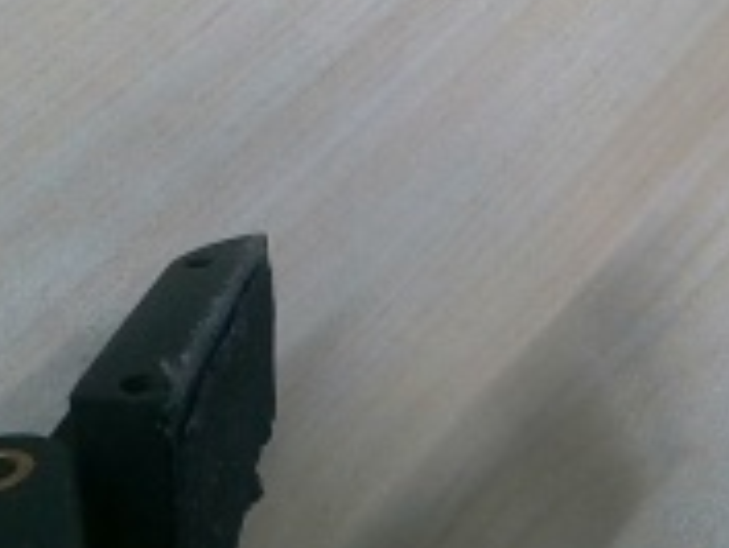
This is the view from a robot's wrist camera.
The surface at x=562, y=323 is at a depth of 12.6cm.
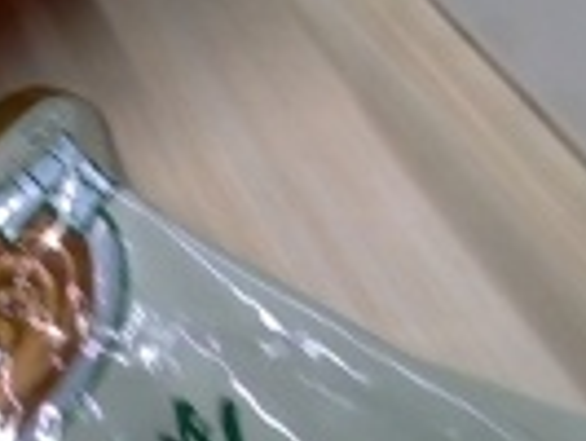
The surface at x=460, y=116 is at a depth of 21.7cm.
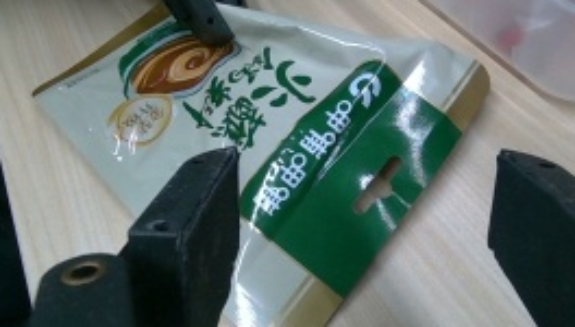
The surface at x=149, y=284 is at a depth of 7.0cm.
